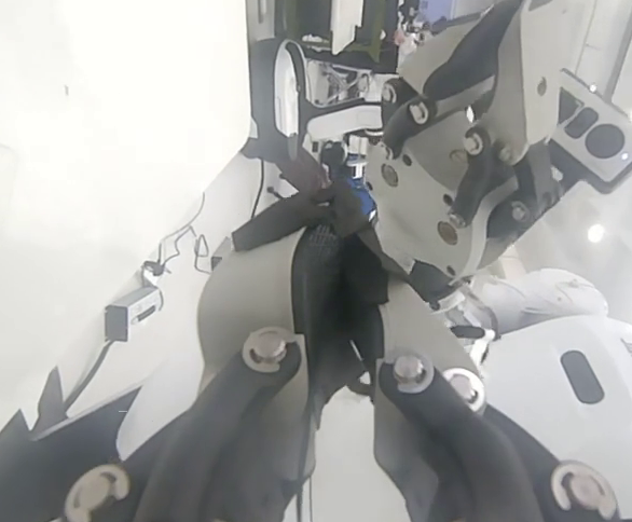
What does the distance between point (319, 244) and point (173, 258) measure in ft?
7.10

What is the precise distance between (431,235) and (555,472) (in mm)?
145

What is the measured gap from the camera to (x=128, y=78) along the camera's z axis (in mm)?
503

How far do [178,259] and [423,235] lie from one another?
215.8cm

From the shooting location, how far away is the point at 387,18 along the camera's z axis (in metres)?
3.03

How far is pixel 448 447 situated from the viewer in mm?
79

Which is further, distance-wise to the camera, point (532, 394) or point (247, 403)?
point (532, 394)

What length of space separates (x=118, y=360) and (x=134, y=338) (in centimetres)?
12.0

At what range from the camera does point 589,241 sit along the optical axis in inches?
229.55

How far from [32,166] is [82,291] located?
131mm

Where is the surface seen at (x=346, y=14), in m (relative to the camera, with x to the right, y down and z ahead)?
(0.174, -1.297, 2.479)

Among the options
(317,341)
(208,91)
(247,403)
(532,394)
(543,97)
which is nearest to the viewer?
(247,403)

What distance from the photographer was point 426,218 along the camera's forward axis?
0.693ft

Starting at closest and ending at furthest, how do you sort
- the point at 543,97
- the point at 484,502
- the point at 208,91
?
the point at 484,502, the point at 543,97, the point at 208,91

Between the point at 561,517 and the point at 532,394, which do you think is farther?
the point at 532,394

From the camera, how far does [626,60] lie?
5288 mm

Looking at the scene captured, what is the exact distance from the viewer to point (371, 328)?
0.12 metres

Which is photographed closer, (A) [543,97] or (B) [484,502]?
(B) [484,502]

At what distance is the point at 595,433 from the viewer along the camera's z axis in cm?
40.1

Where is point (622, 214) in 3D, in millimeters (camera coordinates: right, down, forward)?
(3680, -561, 5447)

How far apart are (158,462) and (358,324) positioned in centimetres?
6.0

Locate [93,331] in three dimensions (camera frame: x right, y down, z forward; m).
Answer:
(-0.733, 0.233, 1.683)

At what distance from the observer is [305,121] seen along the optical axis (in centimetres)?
310.9
